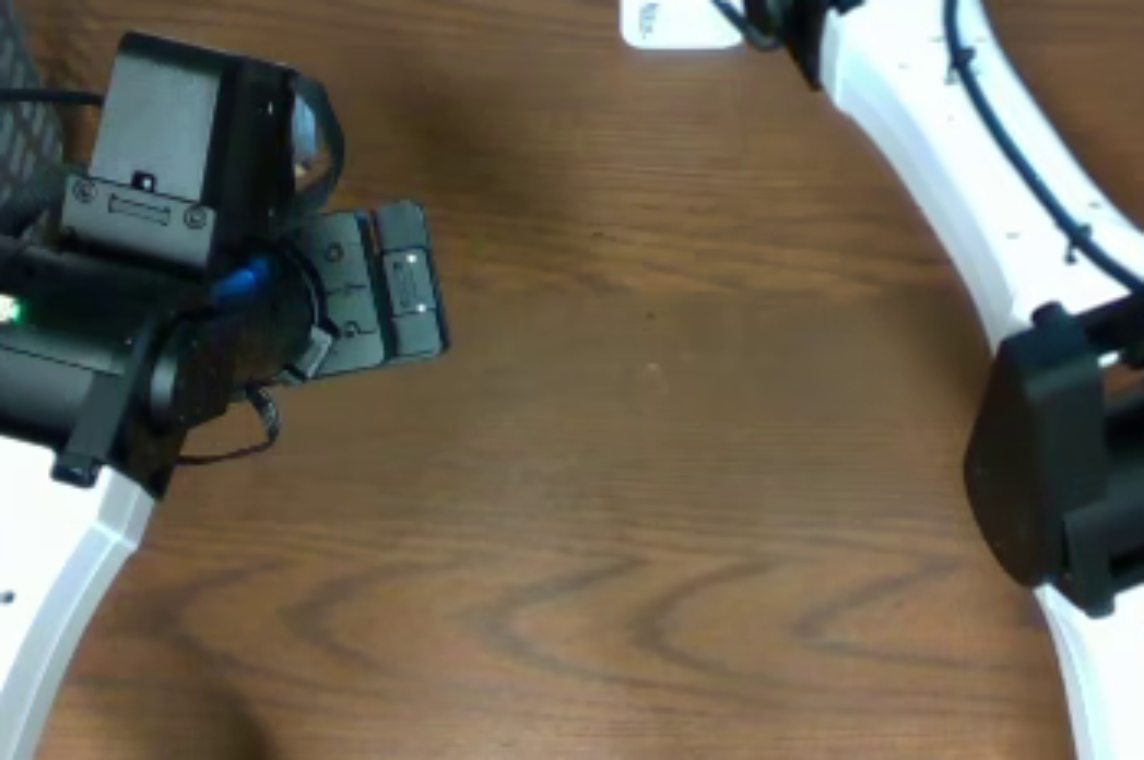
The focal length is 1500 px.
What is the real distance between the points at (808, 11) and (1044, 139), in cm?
12.2
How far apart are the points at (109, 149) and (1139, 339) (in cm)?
38.4
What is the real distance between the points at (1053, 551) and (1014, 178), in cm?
14.5
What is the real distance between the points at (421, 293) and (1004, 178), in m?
0.237
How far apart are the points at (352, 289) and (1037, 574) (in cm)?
29.5
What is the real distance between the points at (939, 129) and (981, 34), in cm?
5.4
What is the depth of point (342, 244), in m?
0.601
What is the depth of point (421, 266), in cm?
61.6
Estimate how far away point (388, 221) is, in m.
0.624
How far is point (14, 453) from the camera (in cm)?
42.1
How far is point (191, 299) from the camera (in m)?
0.457
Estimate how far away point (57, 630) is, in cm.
43.3
